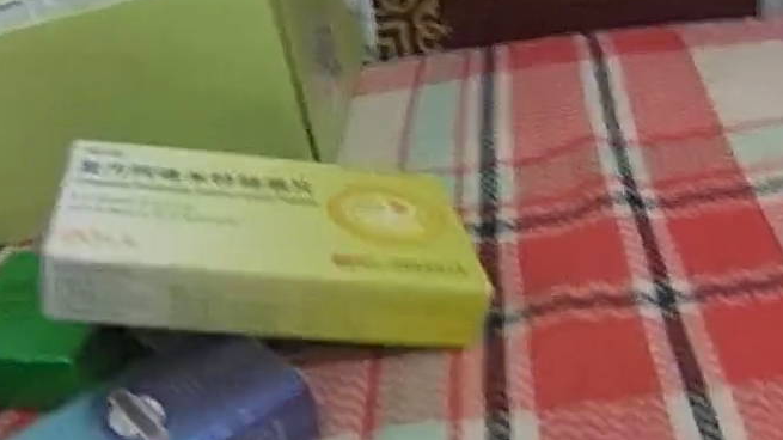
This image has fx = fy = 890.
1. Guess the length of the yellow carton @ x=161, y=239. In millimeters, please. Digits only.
119
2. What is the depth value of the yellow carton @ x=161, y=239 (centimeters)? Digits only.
22.4
